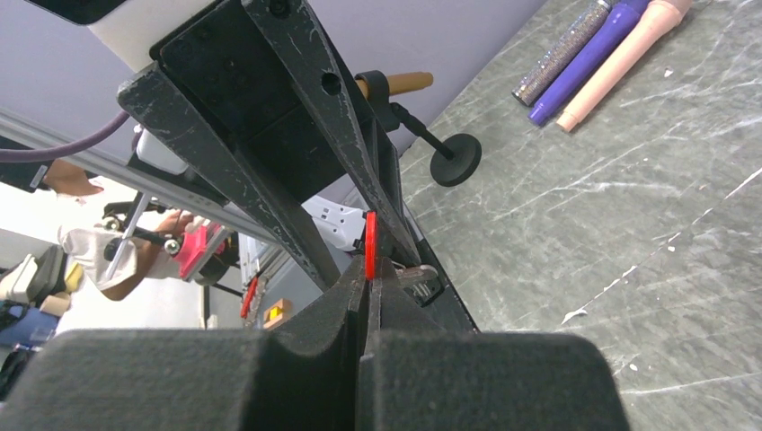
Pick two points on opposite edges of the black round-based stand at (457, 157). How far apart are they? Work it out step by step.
True size ~ 11.0 cm
Edges: (438, 184), (474, 136)
Apparent size = sqrt((474 - 438)**2 + (184 - 136)**2) = 60 px
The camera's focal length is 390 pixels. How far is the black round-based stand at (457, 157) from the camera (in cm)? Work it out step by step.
Distance from the camera = focal length * true size / apparent size = 390 * 11.0 / 60 = 71.5 cm
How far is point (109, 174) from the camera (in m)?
0.713
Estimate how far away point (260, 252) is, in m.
1.171
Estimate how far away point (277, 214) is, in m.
0.164
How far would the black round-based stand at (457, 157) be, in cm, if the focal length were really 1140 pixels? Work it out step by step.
Distance from the camera = focal length * true size / apparent size = 1140 * 11.0 / 60 = 209.0 cm
